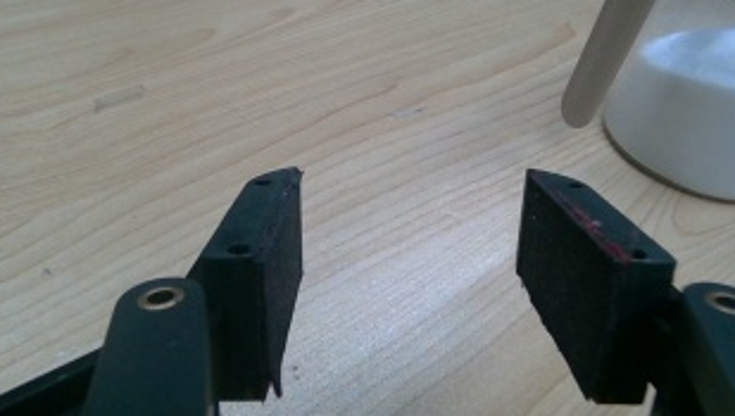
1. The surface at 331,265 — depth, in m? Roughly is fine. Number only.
0.17
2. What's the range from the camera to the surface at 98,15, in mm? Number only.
270
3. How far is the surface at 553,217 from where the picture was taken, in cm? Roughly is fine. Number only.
9
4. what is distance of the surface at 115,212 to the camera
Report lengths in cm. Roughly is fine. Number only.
17
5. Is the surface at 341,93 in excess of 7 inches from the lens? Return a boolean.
true
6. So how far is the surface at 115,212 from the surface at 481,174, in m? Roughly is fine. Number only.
0.13
